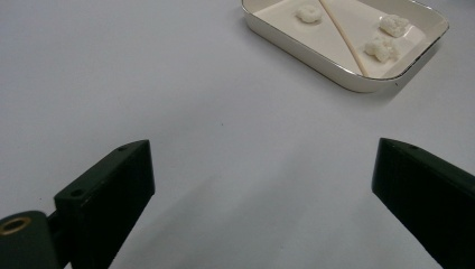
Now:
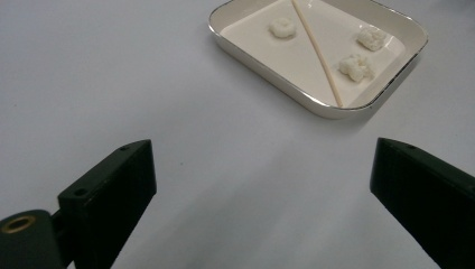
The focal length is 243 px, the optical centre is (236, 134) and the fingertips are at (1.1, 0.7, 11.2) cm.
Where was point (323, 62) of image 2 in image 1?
[349, 44]
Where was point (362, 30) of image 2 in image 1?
[384, 18]
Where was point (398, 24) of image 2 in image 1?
[418, 14]
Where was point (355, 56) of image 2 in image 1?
[380, 39]
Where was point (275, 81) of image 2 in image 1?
[306, 56]
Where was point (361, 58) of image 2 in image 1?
[386, 40]
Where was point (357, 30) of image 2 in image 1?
[379, 20]
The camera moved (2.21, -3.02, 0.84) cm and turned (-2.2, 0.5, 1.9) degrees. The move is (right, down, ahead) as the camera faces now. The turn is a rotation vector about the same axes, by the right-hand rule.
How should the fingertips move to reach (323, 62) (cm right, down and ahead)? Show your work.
Same point in image 1: (349, 44)
Lens distortion: small
With the camera's turn undone = (349, 44) rotated by (2.2, -0.5, -1.9) degrees = (345, 30)
Shift in y = 30 - 62 = -32 px
Pixels from centre = 30 - 134 = -104 px
Depth = (focal length * move down - pixels from centre * move ahead) / shift = (243 * (-3.02) - (-104) * 0.84) / (-32) = (-733.86 - (-87.36)) / (-32) = -646.5 / (-32) = 20.2 cm
Right of the camera = (x - centre x) * depth / focal length = (323 - 236) * 20.2 / 243 = 7.2 cm
Down from the camera = (y - centre y) * depth / focal length = (62 - 134) * 20.2 / 243 = -6.0 cm
Offset = (right, down, depth) - fingertips = (7.2, -6.0, 20.2) - (1.1, 0.7, 11.2) = (6.1, -6.7, 9.0) cm
Would closing now pinch that exact spot? no
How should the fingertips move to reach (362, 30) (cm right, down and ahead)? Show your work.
Same point in image 1: (384, 18)
Lens distortion: small
With the camera's turn undone = (384, 18) rotated by (2.2, -0.5, -1.9) degrees = (380, 2)
Shift in y = 2 - 30 = -28 px
Pixels from centre = 2 - 134 = -132 px
Depth = (focal length * move down - pixels from centre * move ahead) / shift = (243 * (-3.02) - (-132) * 0.84) / (-28) = (-733.86 - (-110.88)) / (-28) = -622.98 / (-28) = 22.2 cm
Right of the camera = (x - centre x) * depth / focal length = (362 - 236) * 22.2 / 243 = 11.5 cm
Down from the camera = (y - centre y) * depth / focal length = (30 - 134) * 22.2 / 243 = -9.5 cm
Offset = (right, down, depth) - fingertips = (11.5, -9.5, 22.2) - (1.1, 0.7, 11.2) = (10.4, -10.2, 11.0) cm
Would closing now pinch that exact spot? no
